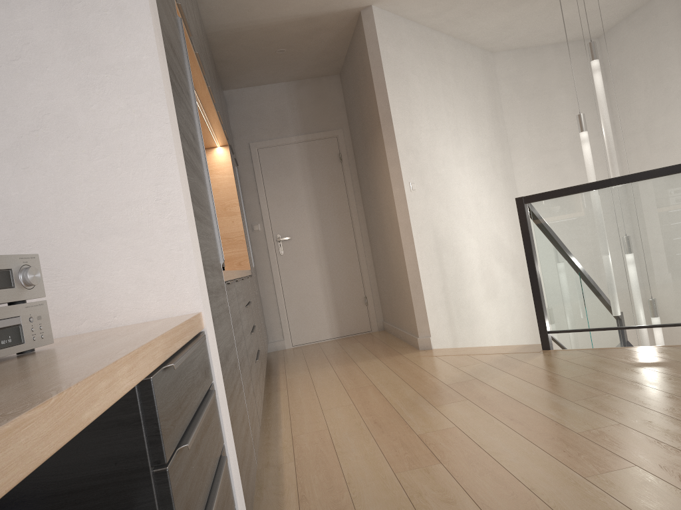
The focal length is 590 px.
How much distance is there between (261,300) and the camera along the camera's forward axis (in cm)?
586

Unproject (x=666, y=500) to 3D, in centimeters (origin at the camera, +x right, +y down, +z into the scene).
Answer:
(90, 68, 163)

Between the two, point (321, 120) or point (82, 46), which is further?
point (321, 120)

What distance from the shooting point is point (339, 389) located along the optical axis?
3.72 meters

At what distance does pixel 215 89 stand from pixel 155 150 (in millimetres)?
2940

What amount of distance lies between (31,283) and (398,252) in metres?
3.92

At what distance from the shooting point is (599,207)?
11.6 feet

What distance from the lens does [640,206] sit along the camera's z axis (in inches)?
134

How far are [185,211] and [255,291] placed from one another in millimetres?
3382

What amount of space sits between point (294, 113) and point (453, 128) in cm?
170

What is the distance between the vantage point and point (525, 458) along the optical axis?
2.10 m

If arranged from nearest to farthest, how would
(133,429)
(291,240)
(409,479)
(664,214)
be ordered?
(133,429) < (409,479) < (664,214) < (291,240)

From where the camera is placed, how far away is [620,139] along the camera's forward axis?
6.40m

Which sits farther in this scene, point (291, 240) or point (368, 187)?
point (291, 240)

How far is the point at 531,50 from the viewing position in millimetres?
6366

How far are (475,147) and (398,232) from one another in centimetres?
154

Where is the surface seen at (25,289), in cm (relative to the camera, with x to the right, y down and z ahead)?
(-55, 6, 104)

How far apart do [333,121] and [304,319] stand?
2060mm

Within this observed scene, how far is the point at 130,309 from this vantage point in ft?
4.64

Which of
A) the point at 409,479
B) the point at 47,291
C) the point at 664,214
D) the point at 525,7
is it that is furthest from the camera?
the point at 525,7

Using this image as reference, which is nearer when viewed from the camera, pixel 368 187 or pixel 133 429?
pixel 133 429

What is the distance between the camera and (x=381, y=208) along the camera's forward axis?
204 inches

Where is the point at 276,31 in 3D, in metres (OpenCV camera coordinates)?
(-0.51, -1.80, 4.73)
